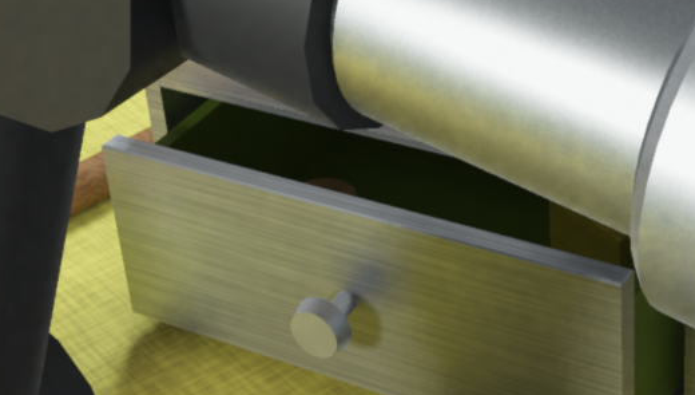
Input: Which is farther from the spot the photo was taken from, the point at column 376, row 354 or the point at column 384, row 196?
Output: the point at column 384, row 196
Input: Between the point at column 376, row 354 and the point at column 243, row 158, what's the distance? A rough figure will do.
Output: approximately 16 centimetres
Input: If you measured straight from the point at column 161, row 114 to the point at column 384, row 196 with a ruler, what would you get? A rough figure will do.
Output: approximately 14 centimetres
Input: The point at column 362, row 300 or the point at column 243, row 158, which one's closer?
Output: the point at column 362, row 300
Input: Tell me: the point at column 373, row 375 or the point at column 138, row 118, which is nearer the camera?
Output: the point at column 373, row 375
Input: So how far is the point at column 373, row 375 from the point at column 138, row 118? A rough figure will do.
Output: approximately 32 centimetres
Input: From where this photo was taken, how far away is the point at column 161, row 114? A rough figure will do.
Output: approximately 86 centimetres
